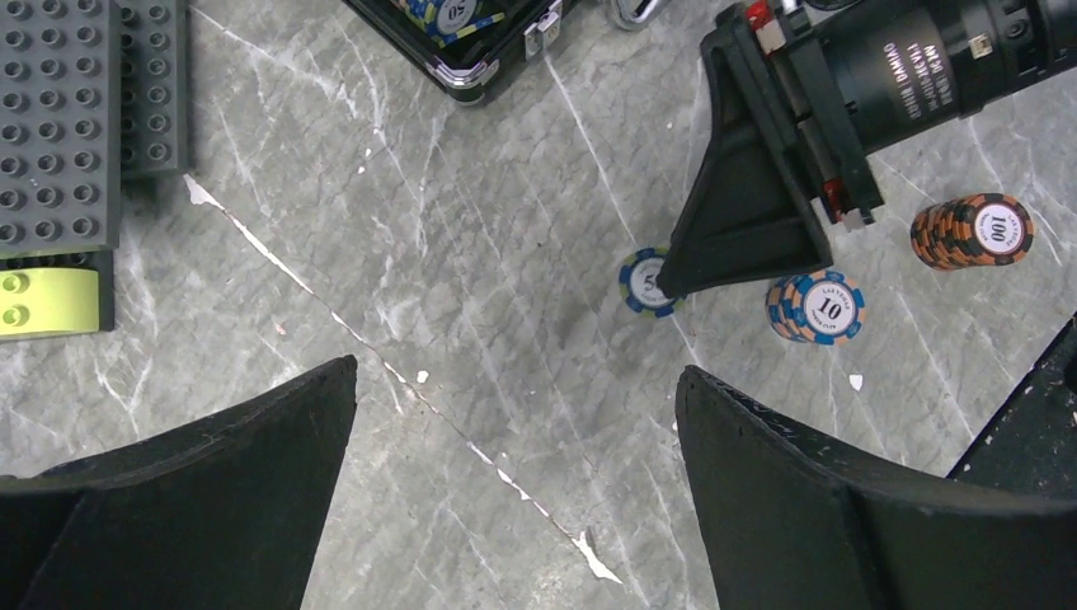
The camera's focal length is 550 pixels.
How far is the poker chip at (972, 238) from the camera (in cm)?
29.9
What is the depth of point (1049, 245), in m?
0.324
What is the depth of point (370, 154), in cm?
31.1
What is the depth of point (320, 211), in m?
0.307
